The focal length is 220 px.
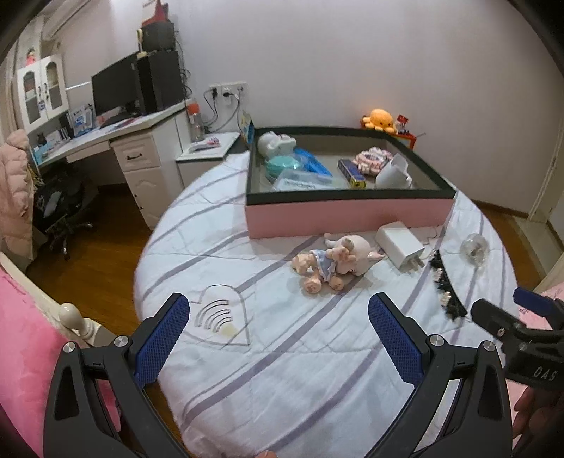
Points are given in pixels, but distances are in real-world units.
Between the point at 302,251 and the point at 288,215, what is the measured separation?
42mm

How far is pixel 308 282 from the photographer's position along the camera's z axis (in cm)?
18.8

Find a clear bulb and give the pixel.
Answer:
(474, 245)

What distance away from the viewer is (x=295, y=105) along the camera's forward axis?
1.20 metres

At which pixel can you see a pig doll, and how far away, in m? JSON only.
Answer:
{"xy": [333, 262], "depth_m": 0.189}

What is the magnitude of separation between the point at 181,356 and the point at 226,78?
144.4 cm

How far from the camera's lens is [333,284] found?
0.19 metres

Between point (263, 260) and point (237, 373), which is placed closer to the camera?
point (237, 373)

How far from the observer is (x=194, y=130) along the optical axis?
121.8 cm

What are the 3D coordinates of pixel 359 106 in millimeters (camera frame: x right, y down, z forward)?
(522, -798, 1142)

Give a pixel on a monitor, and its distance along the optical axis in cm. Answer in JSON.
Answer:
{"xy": [116, 88], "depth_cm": 93.4}

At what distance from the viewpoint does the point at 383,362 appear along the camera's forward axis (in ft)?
0.45

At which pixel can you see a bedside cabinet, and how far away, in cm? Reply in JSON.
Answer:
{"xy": [204, 155], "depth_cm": 110.4}

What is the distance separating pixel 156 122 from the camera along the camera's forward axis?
2.824 ft

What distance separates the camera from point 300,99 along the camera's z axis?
3.822 ft

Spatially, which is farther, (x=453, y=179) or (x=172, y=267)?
(x=453, y=179)

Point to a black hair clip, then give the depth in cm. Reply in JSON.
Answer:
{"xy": [446, 291], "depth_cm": 17.4}

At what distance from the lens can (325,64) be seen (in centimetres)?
98.9

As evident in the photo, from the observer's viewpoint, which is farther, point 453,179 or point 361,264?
point 453,179

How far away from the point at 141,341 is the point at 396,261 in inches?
9.18

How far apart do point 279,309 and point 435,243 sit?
8.58 inches

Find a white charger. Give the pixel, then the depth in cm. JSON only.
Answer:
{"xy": [400, 245], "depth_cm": 20.7}

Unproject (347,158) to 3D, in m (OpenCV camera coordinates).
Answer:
(0.139, -0.144, 0.394)
